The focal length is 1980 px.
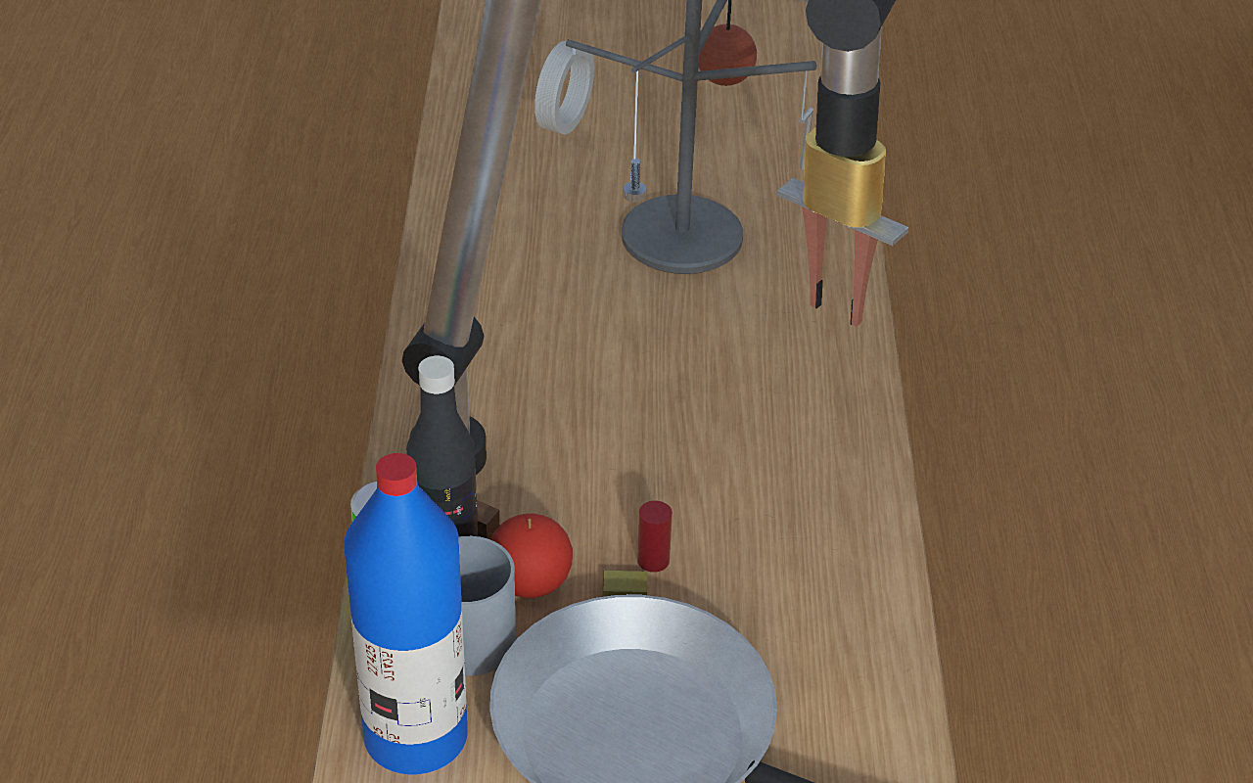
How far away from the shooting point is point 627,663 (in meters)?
1.734

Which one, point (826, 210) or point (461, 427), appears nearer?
point (826, 210)

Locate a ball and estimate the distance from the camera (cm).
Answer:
(727, 52), 212.2 cm

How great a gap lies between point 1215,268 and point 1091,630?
0.863 meters

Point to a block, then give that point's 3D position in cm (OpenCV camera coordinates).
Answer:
[624,582], at (-0.2, 17.4, 179.4)

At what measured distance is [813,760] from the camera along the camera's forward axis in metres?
1.663

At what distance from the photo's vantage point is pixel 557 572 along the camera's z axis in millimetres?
1761

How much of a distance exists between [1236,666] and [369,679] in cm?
141.5

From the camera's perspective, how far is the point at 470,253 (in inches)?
67.87

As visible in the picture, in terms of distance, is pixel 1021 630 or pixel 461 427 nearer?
pixel 461 427

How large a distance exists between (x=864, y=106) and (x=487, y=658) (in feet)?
1.919

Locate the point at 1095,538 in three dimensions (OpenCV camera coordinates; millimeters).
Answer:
(652, 205, 2742)

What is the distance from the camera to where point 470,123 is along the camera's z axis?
5.351 feet

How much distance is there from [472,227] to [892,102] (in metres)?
1.996

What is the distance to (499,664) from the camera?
1677mm

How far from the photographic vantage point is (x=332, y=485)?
278.6cm

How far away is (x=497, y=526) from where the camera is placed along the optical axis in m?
1.855

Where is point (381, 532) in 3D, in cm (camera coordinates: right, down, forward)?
(-18.4, 10.6, 148.3)

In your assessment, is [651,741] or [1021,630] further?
[1021,630]
